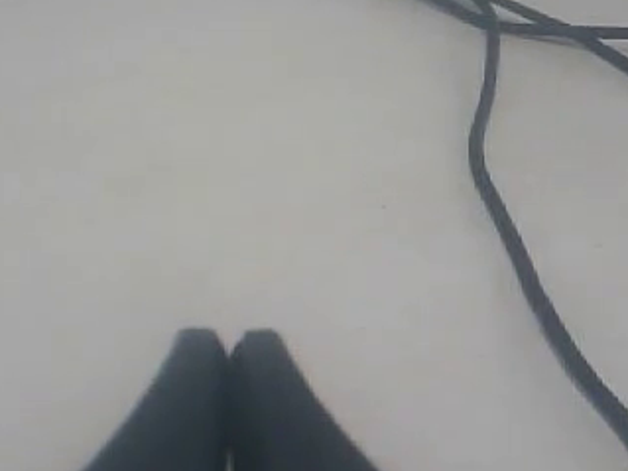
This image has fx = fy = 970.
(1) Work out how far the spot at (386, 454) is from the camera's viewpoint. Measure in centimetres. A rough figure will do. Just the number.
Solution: 33
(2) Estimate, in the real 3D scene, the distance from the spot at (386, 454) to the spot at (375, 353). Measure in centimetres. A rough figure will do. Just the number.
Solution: 5
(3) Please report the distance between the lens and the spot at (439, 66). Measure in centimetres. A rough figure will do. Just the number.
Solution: 52
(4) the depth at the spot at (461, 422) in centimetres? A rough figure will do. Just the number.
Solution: 33
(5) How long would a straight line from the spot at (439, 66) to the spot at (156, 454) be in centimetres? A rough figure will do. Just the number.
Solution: 46
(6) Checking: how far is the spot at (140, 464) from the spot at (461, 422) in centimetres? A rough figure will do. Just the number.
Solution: 26
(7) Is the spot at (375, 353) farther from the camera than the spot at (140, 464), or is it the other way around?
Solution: spot at (375, 353)
